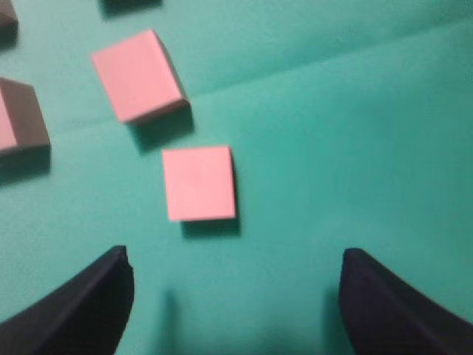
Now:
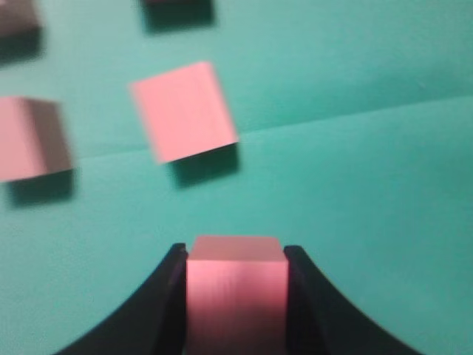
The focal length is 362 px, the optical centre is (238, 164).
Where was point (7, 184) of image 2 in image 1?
out of view
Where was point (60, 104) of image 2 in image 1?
[35, 87]
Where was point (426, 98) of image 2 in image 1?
[347, 52]
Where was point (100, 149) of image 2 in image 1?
[72, 124]
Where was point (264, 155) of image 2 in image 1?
[214, 115]
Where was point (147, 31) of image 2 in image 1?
[102, 18]
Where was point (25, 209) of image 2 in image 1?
[12, 184]
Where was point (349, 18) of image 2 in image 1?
out of view
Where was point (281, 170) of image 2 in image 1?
[231, 126]
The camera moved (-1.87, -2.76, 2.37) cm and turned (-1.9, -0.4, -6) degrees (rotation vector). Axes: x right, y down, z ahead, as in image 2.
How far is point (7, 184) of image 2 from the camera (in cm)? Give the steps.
Match in image 1: out of view, so can't triangulate
Depth: about 16.0 cm
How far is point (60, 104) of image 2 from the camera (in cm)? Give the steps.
Match in image 1: (35, 87)
Lens distortion: small
Corrected for the turn = (35, 87) rotated by (1.9, 0.4, 6) degrees = (46, 54)
Shift in y = 54 - 104 = -50 px
Pixels from centre = 54 - 164 = -110 px
Depth = (focal length * move down - pixels from centre * move ahead) / shift = (362 * (-2.76) - (-110) * 2.37) / (-50) = (-999.12 - (-260.7)) / (-50) = -738.42 / (-50) = 14.8 cm
